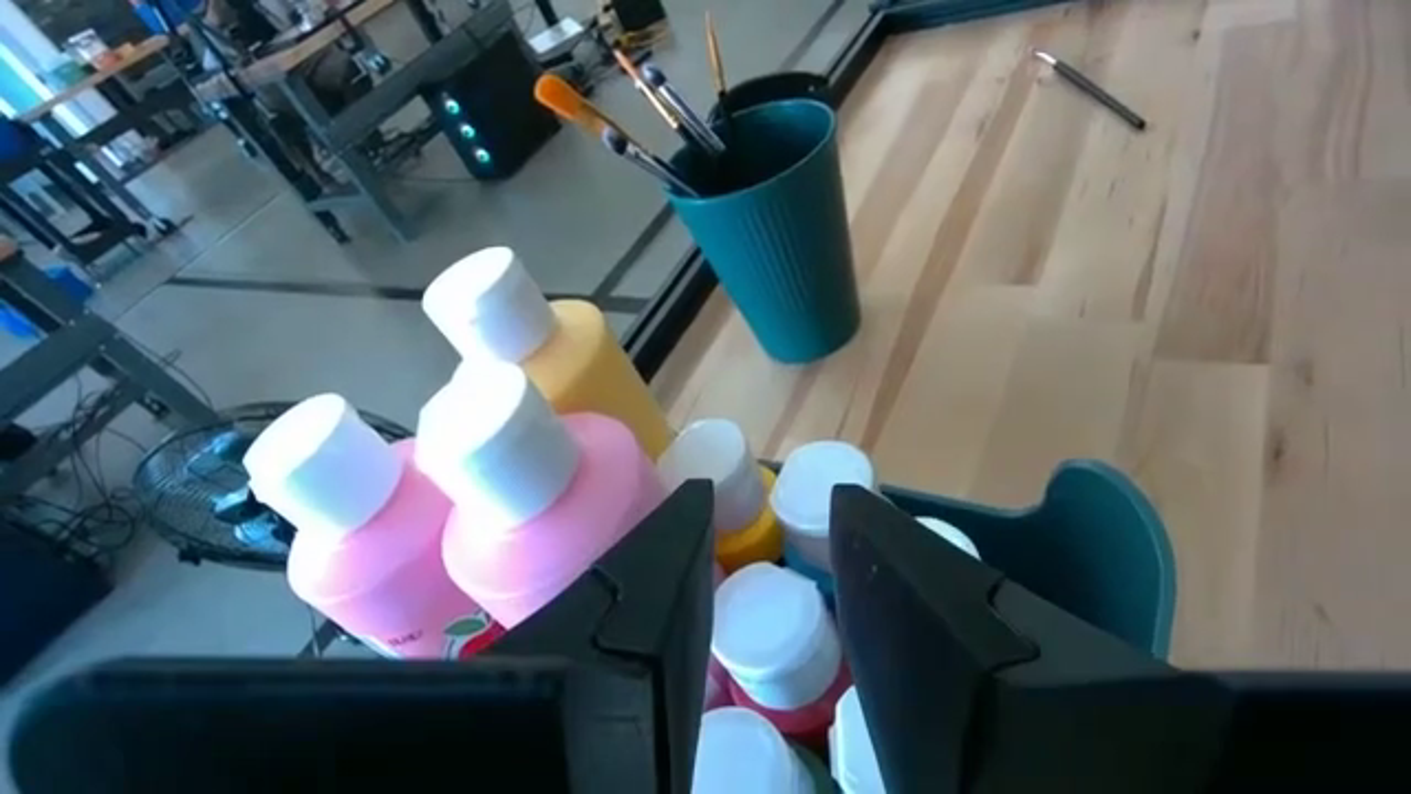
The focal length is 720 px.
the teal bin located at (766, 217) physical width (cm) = 7
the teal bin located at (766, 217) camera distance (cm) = 30
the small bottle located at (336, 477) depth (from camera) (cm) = 16
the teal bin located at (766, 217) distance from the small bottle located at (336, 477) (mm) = 200
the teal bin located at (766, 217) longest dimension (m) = 0.12
